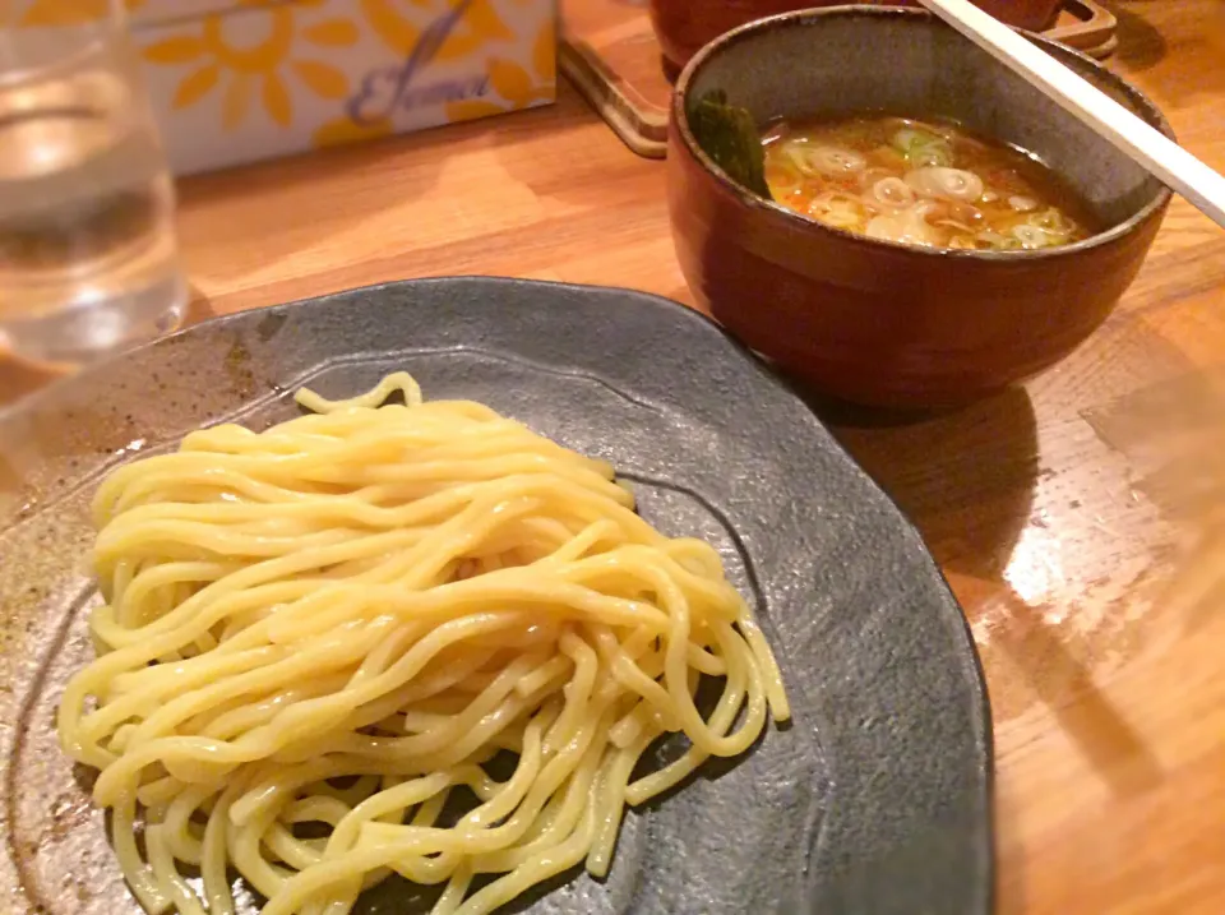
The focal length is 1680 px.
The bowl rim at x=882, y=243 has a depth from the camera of 41.4 cm.
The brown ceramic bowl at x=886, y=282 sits 42.0 cm from the camera.
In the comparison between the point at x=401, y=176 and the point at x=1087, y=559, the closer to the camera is the point at x=1087, y=559.
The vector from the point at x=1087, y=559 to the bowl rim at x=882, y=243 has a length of 10.6 cm.
